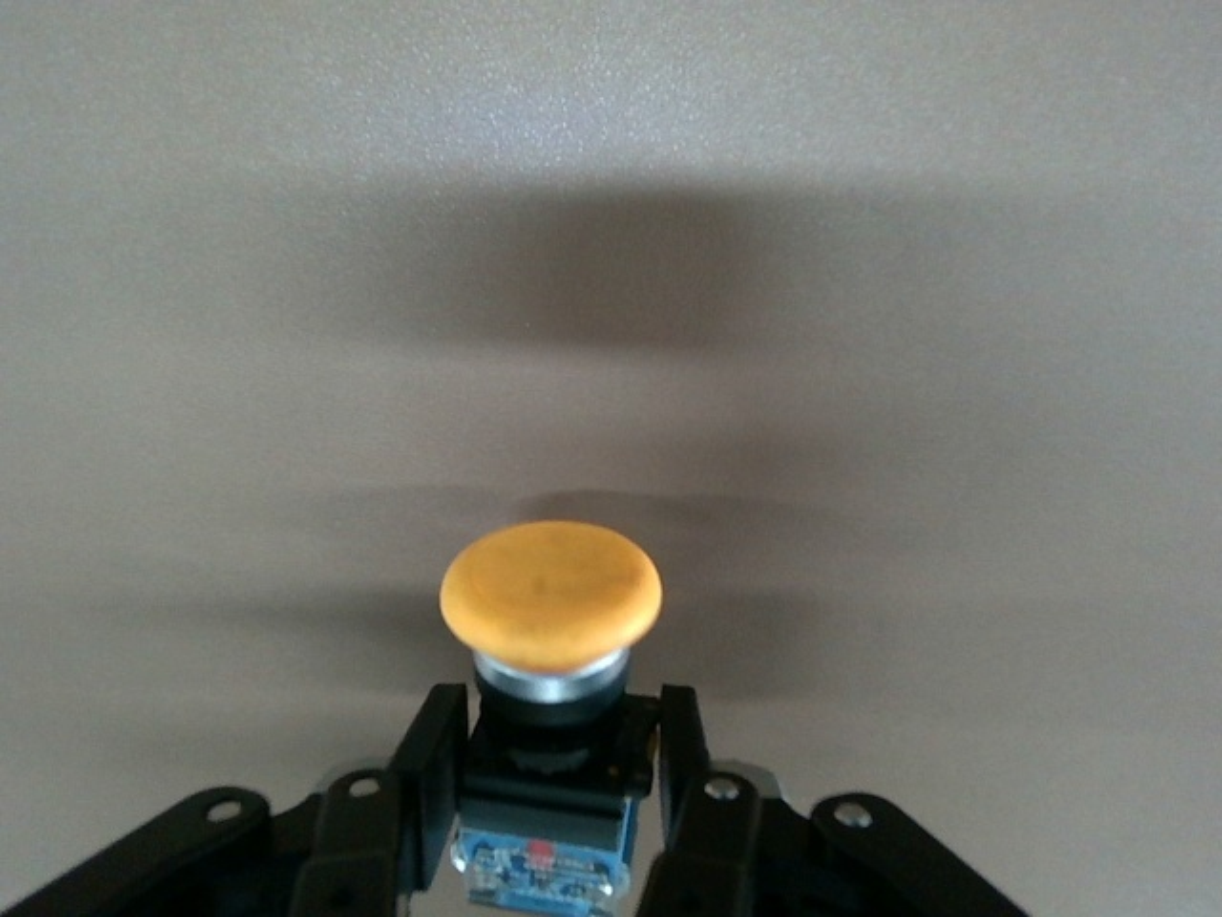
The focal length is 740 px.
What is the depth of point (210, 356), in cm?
15.8
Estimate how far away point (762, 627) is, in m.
0.176
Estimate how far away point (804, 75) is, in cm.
13.6
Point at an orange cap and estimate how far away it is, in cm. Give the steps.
Position in the image: (550, 585)
Endpoints: (440, 597), (659, 597)
Apparent size = 659 − 440 = 219 px
Physical size ≈ 3.8 cm
Distance from the camera = focal length × physical size / apparent size = 740 × 3.8 / 219 = 12.8 cm
